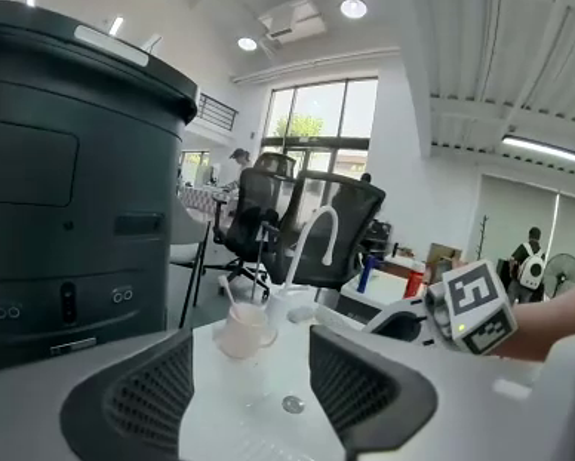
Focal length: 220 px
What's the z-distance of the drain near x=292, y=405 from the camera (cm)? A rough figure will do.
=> 37cm
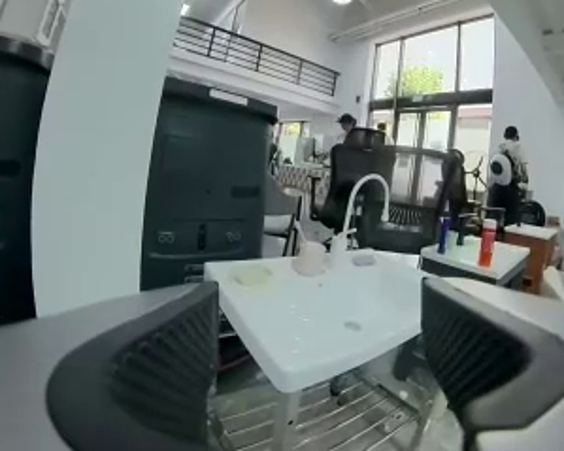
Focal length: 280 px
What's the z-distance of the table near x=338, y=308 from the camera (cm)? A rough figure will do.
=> 73cm
